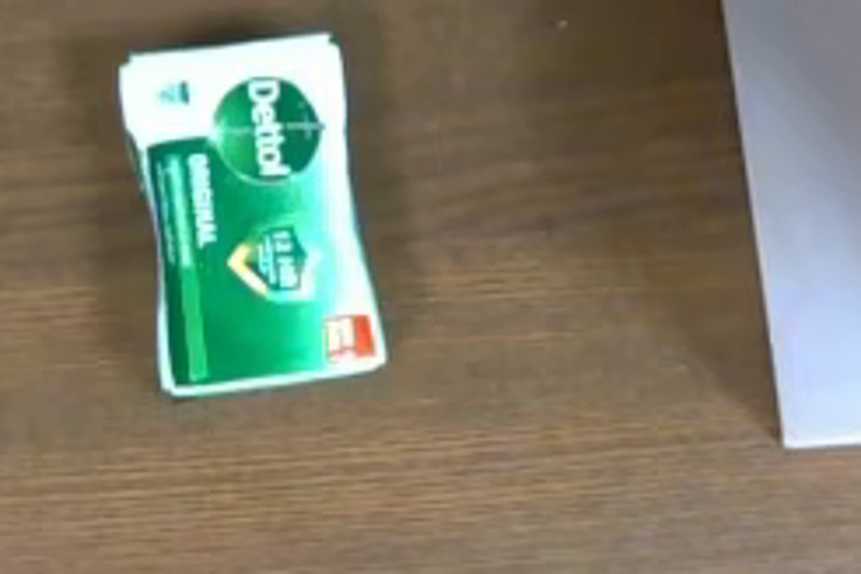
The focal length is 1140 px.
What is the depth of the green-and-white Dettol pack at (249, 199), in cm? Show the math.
True span ~ 8.5 cm
Opposite edges: (227, 45), (276, 381)
Apparent span = sqrt((276 - 227)**2 + (381 - 45)**2) = 340 px
Distance from the camera = focal length * true span / apparent span = 1140 * 8.5 / 340 = 28.5 cm
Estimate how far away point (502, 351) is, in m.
0.311
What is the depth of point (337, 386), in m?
0.306
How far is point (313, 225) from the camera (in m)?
0.280
